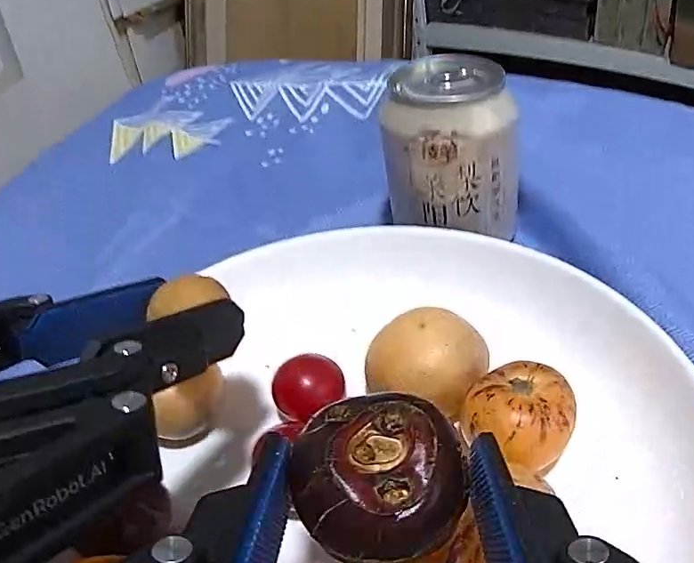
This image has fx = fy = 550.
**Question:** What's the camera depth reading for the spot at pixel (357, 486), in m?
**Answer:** The spot at pixel (357, 486) sits about 0.102 meters away.

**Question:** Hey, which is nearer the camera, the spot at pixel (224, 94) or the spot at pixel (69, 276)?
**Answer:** It looks like the spot at pixel (69, 276) is nearer.

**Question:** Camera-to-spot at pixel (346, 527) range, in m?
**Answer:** About 0.098 meters from the camera.

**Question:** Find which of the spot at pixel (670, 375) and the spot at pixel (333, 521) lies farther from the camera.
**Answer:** The spot at pixel (670, 375) is the more distant one.

